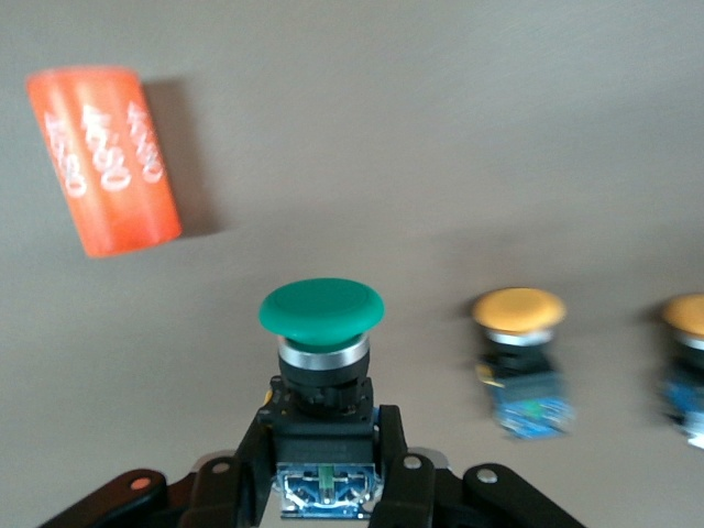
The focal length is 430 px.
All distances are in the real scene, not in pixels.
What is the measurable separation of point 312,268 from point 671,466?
25.0 centimetres

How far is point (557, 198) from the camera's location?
218 mm

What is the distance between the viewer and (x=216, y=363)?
262 mm

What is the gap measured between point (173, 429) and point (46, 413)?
87 mm

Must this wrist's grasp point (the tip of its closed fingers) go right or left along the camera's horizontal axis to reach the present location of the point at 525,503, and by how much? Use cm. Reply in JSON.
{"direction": "right", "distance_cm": 4.9}

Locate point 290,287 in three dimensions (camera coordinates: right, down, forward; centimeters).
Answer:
(-2.2, 0.6, 14.6)

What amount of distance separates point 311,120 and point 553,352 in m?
0.19

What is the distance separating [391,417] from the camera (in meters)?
0.15

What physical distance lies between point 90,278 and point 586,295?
28.5cm

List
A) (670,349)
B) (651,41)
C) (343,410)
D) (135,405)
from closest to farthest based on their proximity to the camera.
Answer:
(343,410) < (651,41) < (670,349) < (135,405)

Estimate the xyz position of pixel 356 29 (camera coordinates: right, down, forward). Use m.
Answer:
(0.001, -0.114, 0.201)

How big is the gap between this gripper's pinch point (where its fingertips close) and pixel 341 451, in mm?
35

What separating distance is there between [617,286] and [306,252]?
17.1 cm

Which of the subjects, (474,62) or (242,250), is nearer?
(474,62)

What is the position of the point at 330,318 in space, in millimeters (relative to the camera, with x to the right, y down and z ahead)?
(-7, 14, 124)

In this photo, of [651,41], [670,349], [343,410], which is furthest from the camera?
[670,349]

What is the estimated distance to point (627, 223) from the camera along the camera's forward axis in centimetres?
21.9

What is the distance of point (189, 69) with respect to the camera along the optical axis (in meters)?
0.21

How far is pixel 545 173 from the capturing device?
0.21 metres

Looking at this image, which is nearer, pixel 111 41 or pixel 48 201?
pixel 111 41

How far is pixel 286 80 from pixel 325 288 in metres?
0.12

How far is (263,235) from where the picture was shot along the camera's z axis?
236mm

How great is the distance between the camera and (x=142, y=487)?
0.10 metres

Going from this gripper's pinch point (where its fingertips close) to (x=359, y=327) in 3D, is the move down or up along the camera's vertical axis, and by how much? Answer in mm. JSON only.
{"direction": "up", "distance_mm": 45}

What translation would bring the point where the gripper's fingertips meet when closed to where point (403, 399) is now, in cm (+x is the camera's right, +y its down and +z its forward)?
(3.9, 1.8, 9.6)

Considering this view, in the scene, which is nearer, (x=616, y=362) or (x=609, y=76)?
(x=609, y=76)

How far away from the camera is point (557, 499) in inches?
10.76
